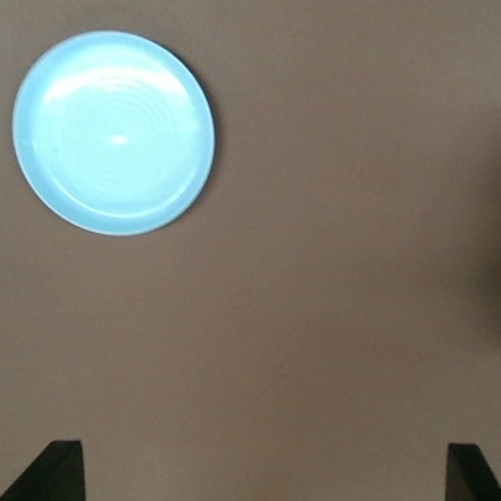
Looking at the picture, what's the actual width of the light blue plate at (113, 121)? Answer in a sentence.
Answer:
The breadth of the light blue plate at (113, 121) is about 18.5 centimeters.
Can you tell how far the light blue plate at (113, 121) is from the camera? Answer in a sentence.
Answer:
The camera is separated from the light blue plate at (113, 121) by 57.7 centimeters.
